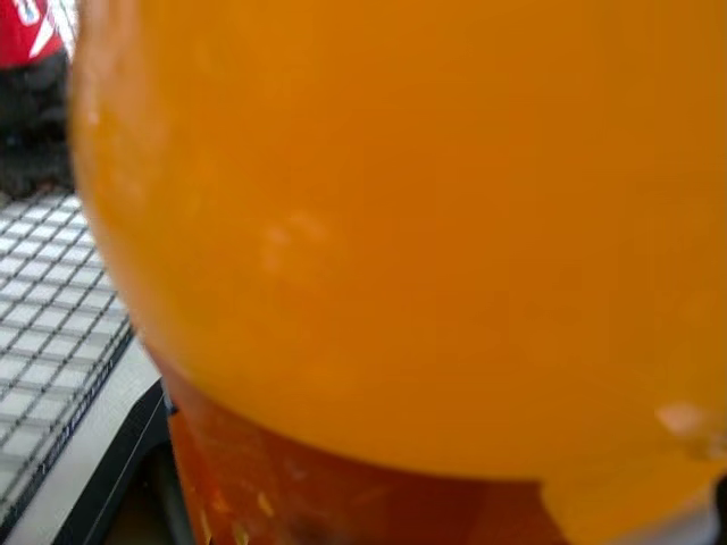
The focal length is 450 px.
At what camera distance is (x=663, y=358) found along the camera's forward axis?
0.081 m

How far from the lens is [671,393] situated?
0.082 meters

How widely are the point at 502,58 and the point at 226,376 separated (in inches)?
2.81

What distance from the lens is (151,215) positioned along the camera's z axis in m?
0.091

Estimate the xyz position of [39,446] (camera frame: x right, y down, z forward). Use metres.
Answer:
(-0.107, 0.057, 0.145)

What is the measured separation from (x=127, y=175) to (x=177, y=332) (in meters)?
0.044

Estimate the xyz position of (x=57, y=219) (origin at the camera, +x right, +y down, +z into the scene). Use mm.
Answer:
(-157, -28, 226)

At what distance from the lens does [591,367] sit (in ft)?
0.249

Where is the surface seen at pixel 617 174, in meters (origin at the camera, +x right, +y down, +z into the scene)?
(0.047, -0.018, 0.082)

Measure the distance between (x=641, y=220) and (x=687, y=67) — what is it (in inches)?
1.14

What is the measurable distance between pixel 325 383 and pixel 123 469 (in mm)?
30

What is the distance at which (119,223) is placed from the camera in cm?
10.2

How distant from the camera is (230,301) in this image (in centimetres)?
7.8

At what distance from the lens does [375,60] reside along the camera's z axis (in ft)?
0.243

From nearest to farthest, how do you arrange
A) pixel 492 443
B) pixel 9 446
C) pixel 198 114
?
pixel 492 443 < pixel 198 114 < pixel 9 446

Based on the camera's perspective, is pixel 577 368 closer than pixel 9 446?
Yes

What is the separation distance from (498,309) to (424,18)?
0.048 m

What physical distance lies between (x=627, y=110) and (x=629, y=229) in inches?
0.94

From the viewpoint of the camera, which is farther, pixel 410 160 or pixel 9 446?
pixel 9 446

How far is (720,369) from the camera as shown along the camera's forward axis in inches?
3.42

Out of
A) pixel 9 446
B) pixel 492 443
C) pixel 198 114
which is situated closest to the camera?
pixel 492 443

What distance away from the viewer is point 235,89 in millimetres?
86
